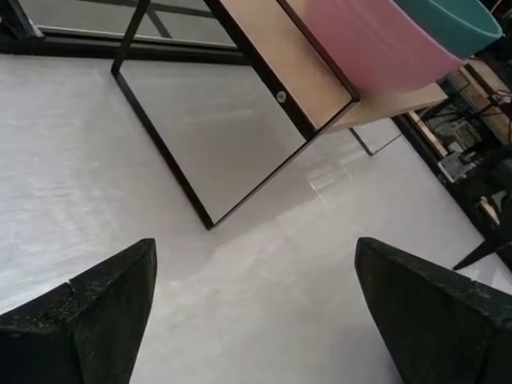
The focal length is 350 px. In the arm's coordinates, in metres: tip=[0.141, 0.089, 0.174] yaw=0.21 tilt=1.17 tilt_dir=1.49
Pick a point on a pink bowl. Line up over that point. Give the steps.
Pink bowl: at (393, 60)
Going straight down, the gripper lands at: (87, 376)
Error right in the image ≈ 0.097 m
Error up in the image ≈ 0.165 m
Image right, in the arm's axes = (cos(yaw), sin(yaw)) = (cos(0.21), sin(0.21)) = (0.978, 0.208)
Image up, in the arm's axes = (-sin(yaw), cos(yaw)) = (-0.208, 0.978)
Move = error right × image right + error up × image up = 0.097 × (0.978, 0.208) + 0.165 × (-0.208, 0.978) = (0.061, 0.182) m
New position = tip + move = (0.141, 0.089) + (0.061, 0.182) = (0.202, 0.271) m
Distance to move = √(0.061² + 0.182²) = 0.192 m
Lined up already (within 0.02 m)? 0.192 ≥ 0.02, so no
